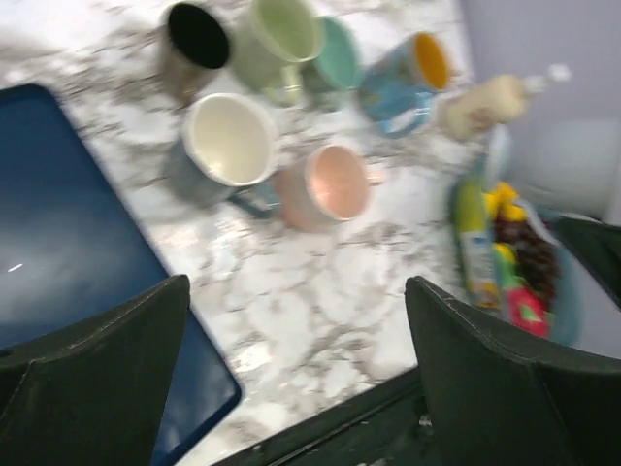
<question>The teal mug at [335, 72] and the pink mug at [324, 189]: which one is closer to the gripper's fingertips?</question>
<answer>the pink mug</answer>
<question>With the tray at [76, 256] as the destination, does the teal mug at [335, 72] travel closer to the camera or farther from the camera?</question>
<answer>closer</answer>
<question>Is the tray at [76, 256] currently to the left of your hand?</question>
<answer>yep</answer>
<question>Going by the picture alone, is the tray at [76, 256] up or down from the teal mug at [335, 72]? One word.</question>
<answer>down</answer>
